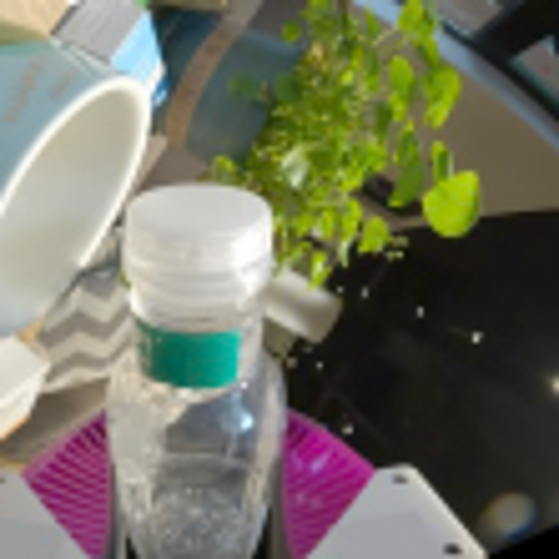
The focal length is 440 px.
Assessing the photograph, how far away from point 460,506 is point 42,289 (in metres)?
3.147

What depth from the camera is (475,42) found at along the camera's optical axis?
55.98 inches

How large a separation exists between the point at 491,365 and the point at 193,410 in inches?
122.59

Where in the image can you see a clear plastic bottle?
[193,385]

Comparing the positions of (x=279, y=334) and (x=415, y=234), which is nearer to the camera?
(x=415, y=234)

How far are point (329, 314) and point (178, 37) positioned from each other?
519.8 centimetres

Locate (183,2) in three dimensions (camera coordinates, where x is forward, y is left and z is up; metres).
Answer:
(0.280, 0.064, 0.209)

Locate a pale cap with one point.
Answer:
(198, 224)

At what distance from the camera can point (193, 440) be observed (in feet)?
0.341

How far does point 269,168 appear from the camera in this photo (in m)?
0.332

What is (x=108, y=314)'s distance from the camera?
109.1cm

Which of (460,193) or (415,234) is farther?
(415,234)

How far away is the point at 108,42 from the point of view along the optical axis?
191mm

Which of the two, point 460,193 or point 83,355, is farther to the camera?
point 83,355

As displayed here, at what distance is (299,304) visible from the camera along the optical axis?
5.355 m

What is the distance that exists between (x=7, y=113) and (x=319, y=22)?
27.4cm

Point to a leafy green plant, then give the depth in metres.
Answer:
(350, 123), 0.336 metres

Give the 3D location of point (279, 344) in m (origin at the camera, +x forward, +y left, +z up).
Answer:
(6.234, -0.020, -0.928)

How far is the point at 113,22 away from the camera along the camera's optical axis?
0.625ft

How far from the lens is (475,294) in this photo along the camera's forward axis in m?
3.125
